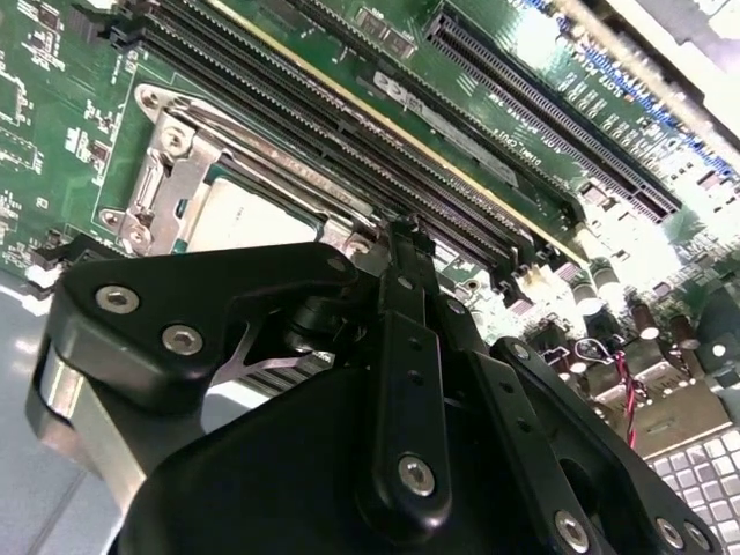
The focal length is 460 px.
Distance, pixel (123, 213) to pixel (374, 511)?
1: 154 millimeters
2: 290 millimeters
1
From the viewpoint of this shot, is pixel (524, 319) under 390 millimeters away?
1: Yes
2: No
1
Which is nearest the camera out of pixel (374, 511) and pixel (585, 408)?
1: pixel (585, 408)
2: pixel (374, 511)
2
